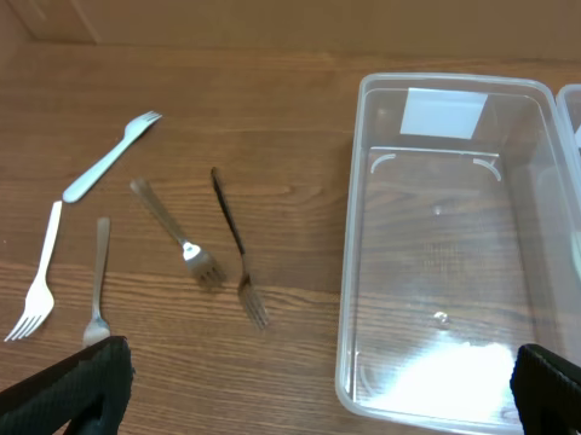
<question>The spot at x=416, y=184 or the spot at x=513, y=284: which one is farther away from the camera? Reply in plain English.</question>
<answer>My answer is the spot at x=416, y=184.</answer>
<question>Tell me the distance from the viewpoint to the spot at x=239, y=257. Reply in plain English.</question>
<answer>Around 0.406 m.</answer>
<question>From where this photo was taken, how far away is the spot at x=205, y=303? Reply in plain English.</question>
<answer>Somewhere near 0.383 m.</answer>
